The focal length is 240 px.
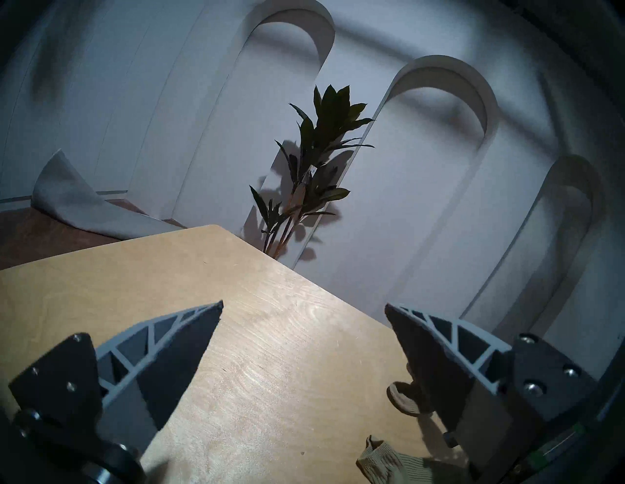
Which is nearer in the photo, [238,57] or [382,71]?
[382,71]

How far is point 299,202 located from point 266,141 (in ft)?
2.074

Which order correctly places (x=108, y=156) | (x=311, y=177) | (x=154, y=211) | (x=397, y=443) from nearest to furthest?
(x=397, y=443) → (x=311, y=177) → (x=108, y=156) → (x=154, y=211)

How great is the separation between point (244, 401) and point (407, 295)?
1.700m

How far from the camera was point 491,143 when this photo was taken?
4.724ft

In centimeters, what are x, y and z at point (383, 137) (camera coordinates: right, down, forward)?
(57.2, -78.1, 174.2)

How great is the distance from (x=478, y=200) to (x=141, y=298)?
1884 mm

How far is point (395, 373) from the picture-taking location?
1.411 ft

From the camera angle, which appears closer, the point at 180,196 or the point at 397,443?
the point at 397,443

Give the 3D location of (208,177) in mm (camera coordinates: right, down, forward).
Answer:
(-888, -559, 2048)

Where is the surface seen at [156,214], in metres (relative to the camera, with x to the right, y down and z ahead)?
(-1.386, -0.238, 2.053)

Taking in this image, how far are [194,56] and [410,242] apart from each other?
7.566ft

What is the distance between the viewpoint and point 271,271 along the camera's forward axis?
0.563 metres

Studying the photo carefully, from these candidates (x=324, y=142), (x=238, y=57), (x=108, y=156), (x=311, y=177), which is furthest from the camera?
(x=238, y=57)

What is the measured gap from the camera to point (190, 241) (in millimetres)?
502

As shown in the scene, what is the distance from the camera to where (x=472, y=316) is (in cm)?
182.1

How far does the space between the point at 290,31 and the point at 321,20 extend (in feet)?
0.859

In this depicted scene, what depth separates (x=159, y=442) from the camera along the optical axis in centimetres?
16.4

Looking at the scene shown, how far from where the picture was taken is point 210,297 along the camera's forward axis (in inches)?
14.89

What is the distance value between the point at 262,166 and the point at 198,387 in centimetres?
187.9

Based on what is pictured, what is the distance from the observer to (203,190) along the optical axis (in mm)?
2085

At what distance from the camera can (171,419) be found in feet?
0.626

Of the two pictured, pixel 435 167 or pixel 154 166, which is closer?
pixel 435 167
